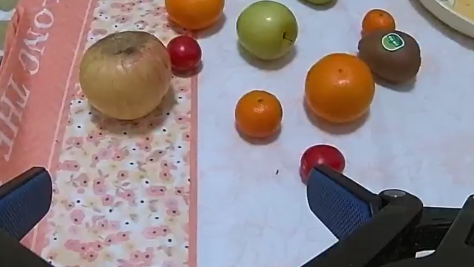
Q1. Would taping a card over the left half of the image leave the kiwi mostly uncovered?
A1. yes

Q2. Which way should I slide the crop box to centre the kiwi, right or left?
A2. right

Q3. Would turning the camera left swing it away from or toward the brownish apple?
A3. toward

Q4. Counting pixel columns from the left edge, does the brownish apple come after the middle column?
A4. no

